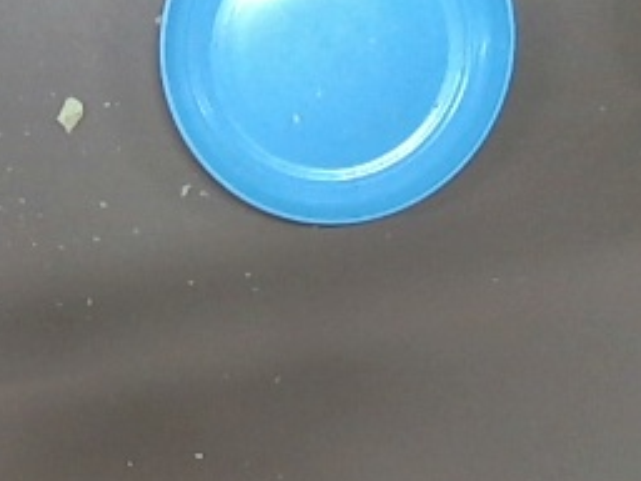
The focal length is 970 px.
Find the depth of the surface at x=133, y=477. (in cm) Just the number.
60.3
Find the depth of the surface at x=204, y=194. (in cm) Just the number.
57.8
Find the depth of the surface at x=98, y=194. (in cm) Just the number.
56.7
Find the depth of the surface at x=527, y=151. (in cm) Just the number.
60.7
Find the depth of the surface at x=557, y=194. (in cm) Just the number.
61.5
